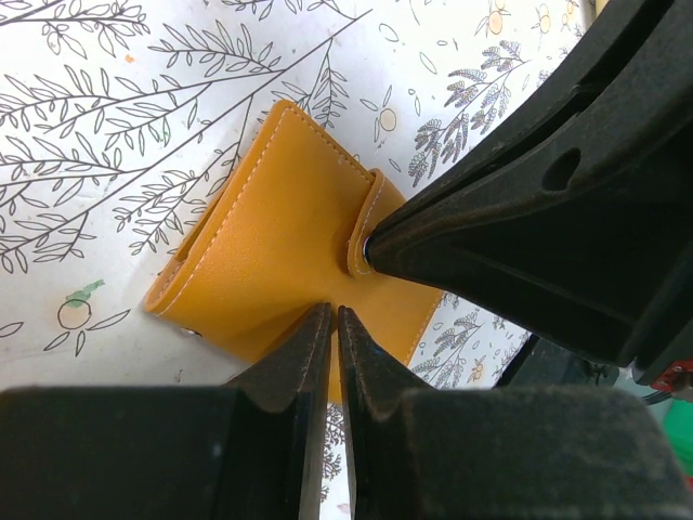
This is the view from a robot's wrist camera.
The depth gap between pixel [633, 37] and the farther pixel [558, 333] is 3.9 centimetres.
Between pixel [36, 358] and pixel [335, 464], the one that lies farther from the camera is pixel [335, 464].
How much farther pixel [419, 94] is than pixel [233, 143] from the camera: 4.7 centimetres.
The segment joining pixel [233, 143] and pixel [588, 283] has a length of 11.0 centimetres.
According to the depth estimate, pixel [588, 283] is 10.2 centimetres from the camera.
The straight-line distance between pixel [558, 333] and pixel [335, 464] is 11.2 centimetres.
